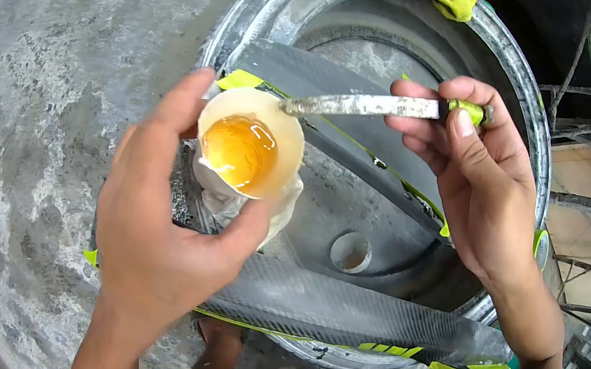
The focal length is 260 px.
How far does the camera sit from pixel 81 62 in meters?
0.38

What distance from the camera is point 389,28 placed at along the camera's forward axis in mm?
473

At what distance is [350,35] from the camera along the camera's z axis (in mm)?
457

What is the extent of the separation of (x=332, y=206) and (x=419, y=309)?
0.28 meters

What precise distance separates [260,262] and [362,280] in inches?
13.78

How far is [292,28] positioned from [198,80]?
178mm

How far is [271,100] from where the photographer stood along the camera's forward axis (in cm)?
15.9

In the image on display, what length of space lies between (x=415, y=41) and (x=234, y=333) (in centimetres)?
71.4

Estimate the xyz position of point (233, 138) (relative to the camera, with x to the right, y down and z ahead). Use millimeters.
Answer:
(-46, -36, 192)

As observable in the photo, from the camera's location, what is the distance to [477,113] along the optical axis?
0.14 meters

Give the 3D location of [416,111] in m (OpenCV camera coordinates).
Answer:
(0.077, -0.049, 0.150)

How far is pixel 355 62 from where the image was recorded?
0.50 meters

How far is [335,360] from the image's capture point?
10.91 inches

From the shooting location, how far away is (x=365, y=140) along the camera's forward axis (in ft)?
0.72

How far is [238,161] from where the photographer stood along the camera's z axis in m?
0.19

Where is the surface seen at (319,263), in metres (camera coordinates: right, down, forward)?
(0.048, 0.151, 0.488)
